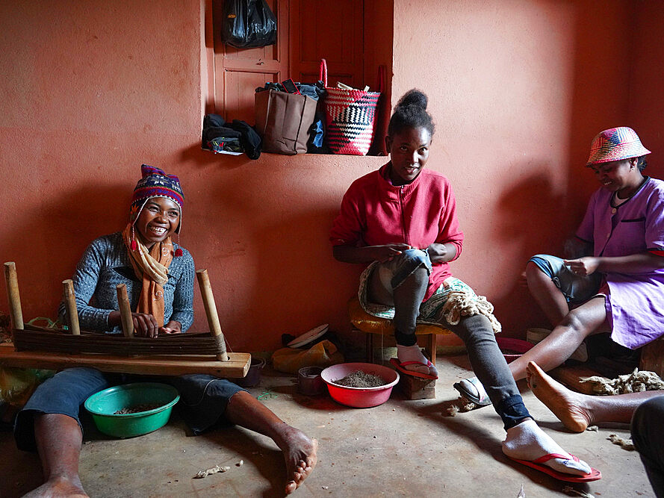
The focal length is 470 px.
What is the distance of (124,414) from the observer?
203 cm

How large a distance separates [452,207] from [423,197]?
0.18 meters

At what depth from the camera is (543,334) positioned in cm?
303

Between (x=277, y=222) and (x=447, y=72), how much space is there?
1453mm

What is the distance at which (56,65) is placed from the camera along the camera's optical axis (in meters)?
2.62

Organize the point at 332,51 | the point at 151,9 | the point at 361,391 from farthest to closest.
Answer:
1. the point at 332,51
2. the point at 151,9
3. the point at 361,391

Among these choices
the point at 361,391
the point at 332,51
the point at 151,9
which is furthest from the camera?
the point at 332,51

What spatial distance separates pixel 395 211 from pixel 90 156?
1.76m

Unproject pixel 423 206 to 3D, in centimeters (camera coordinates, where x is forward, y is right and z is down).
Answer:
(265, 51, -24)

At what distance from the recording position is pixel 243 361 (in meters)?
2.07

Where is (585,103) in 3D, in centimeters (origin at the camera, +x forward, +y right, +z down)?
(325, 174, -100)

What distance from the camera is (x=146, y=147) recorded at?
2.74 m

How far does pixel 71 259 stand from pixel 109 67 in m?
1.12

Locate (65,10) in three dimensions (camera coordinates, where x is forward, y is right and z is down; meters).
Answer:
(2.61, -1.48, -1.32)

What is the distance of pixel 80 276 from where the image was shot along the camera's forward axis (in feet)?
7.43

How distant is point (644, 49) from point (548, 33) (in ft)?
2.12

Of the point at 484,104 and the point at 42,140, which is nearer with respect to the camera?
the point at 42,140

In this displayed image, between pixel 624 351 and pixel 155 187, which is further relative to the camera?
pixel 624 351

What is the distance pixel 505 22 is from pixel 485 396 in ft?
7.74

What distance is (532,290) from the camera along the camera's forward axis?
9.08 feet

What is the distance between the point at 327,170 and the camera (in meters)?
2.97

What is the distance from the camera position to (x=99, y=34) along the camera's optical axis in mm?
2659
